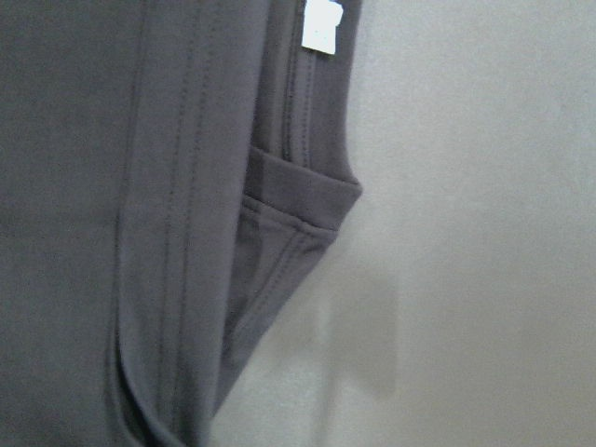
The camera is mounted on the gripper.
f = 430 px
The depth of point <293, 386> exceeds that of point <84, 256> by 23 mm.
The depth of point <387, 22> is 163 mm.
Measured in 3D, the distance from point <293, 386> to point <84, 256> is 88 mm.
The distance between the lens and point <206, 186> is 144 mm.
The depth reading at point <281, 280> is 156 mm.
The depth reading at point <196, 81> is 142 mm.
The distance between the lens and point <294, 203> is 154 mm.
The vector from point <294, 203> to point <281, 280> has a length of 28 mm.
